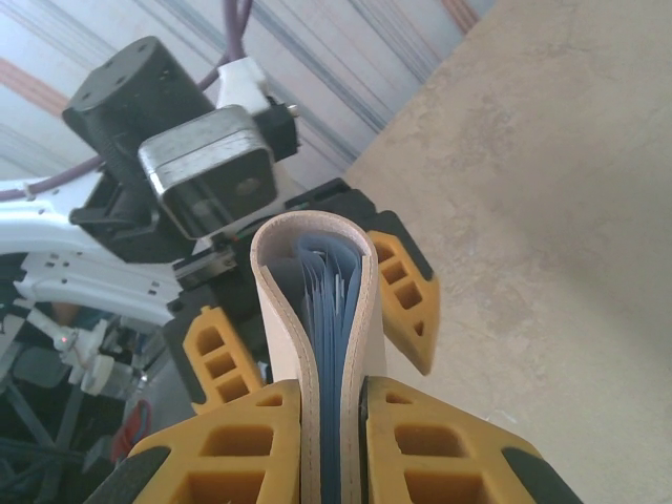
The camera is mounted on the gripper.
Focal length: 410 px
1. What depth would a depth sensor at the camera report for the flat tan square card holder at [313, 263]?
Roughly 107 mm.
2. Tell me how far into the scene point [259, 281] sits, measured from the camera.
Roughly 94 mm.
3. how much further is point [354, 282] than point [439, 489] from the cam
Roughly 36 mm.
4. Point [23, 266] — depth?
Roughly 411 mm.
